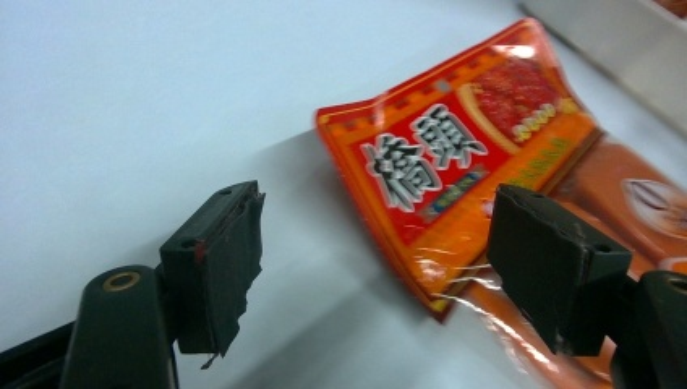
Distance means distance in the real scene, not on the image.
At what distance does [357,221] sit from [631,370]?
0.10 metres

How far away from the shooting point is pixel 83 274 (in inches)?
4.25

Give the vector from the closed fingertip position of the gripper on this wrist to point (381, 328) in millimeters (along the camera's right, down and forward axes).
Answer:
(4, 40, 11)

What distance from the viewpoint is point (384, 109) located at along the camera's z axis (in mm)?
156

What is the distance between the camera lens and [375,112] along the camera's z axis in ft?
0.50

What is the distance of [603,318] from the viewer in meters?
0.07

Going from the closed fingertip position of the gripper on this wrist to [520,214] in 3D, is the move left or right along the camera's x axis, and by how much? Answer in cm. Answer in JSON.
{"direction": "right", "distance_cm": 3.3}

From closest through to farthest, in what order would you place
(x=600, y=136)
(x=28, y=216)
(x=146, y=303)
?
(x=146, y=303), (x=28, y=216), (x=600, y=136)

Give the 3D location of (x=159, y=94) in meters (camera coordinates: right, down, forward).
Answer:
(-0.080, -0.044, 0.152)

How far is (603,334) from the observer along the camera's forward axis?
2.79 inches

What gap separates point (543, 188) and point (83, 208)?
7.35 inches

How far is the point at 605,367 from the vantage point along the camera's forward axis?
109 mm

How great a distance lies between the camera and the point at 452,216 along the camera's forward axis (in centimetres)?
14.3

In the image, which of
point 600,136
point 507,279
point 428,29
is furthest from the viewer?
point 428,29

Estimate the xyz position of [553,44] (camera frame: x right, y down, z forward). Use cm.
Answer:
(16.7, -12.0, 27.8)

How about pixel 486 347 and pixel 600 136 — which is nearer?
pixel 486 347

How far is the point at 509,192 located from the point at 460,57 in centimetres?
12.5

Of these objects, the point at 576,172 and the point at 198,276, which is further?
the point at 576,172

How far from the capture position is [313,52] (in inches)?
7.67

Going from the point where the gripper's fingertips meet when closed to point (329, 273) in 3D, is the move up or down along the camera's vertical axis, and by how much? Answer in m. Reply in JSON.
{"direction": "down", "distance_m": 0.021}

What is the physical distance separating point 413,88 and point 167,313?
14.6 cm

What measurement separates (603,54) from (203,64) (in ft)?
0.92

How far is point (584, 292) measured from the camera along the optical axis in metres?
0.07

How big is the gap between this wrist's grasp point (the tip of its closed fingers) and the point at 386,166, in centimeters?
3.6

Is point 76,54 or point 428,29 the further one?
point 428,29

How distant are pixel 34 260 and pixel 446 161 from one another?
153 millimetres

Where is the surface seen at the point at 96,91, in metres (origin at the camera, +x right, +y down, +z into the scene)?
(-0.102, -0.043, 0.144)
